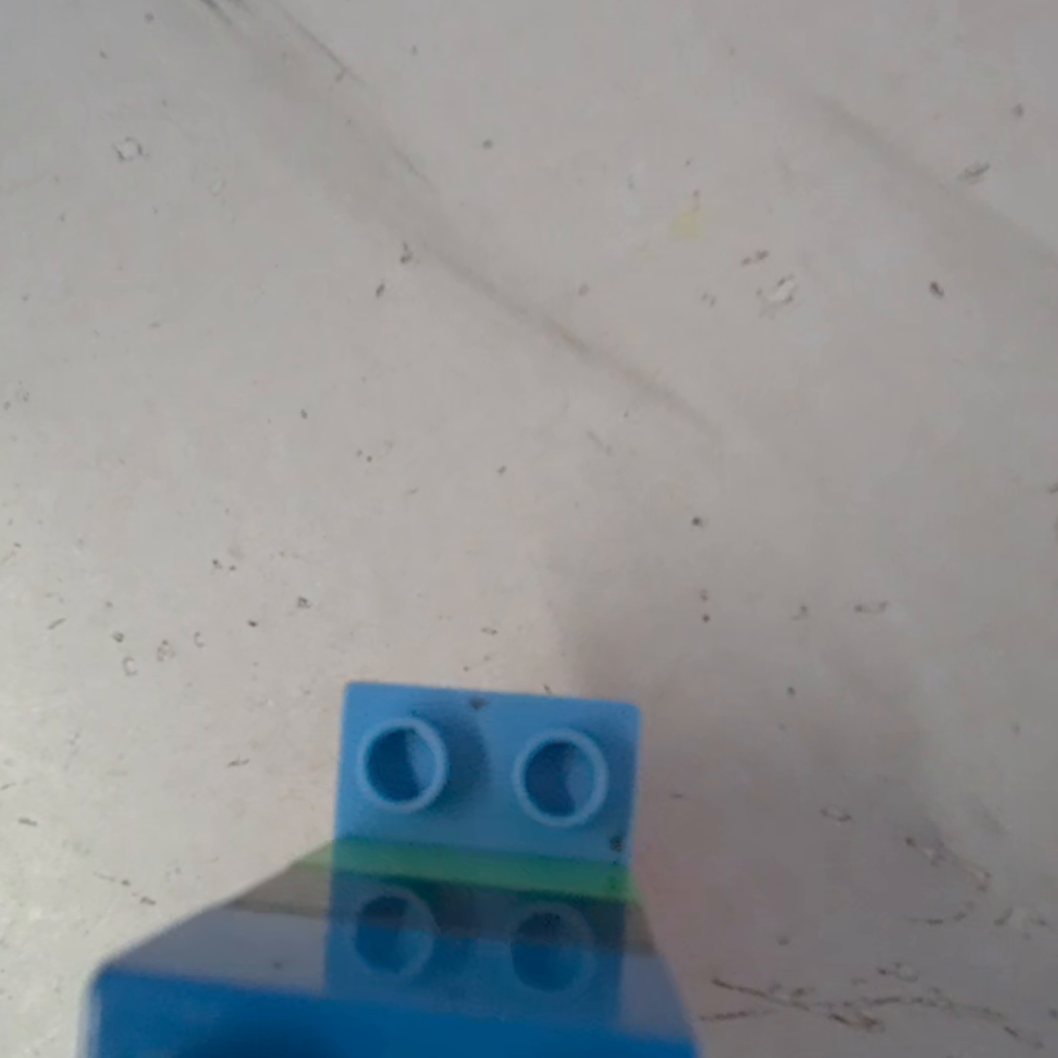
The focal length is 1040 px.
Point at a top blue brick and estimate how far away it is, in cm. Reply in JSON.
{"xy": [477, 771], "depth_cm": 11.2}
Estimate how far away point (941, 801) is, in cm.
15.7
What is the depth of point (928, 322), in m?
0.159
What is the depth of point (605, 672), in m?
0.165
